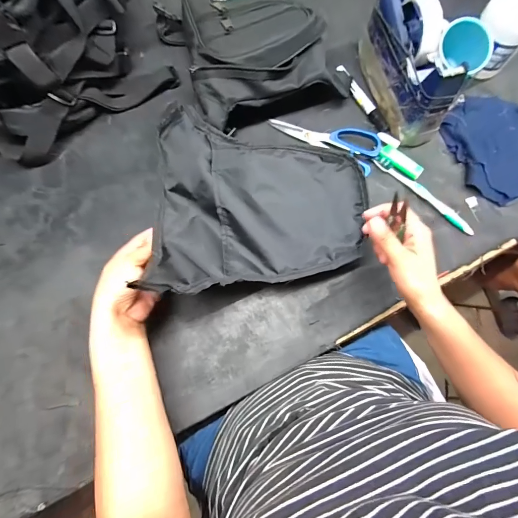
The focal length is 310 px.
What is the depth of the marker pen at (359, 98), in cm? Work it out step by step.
Edges: (336, 66), (387, 132)
Actual size parallel to the image plane ≈ 13.5 cm
Size in the image = √((387 − 336)² + (132 − 66)²) = 83 px
Distance from the camera = focal length × actual size ÷ size in the image = 310 × 13.5 ÷ 83 = 50.4 cm
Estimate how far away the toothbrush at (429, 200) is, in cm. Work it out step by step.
Edges: (377, 161), (474, 234)
Actual size parallel to the image plane ≈ 18.0 cm
Size in the image = √((474 − 377)² + (234 − 161)²) = 121 px
Distance from the camera = focal length × actual size ÷ size in the image = 310 × 18.0 ÷ 121 = 46.1 cm
